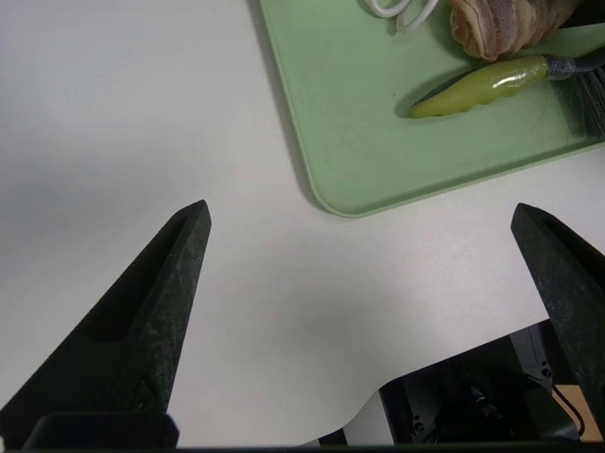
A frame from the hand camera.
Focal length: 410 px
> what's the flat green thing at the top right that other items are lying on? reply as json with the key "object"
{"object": "tray"}
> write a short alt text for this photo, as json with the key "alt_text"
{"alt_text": "view between two dark gripper fingers over a white table, with a green tray holding a brush and other items at the top right"}
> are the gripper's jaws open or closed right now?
open
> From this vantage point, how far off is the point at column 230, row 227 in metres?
0.313 m
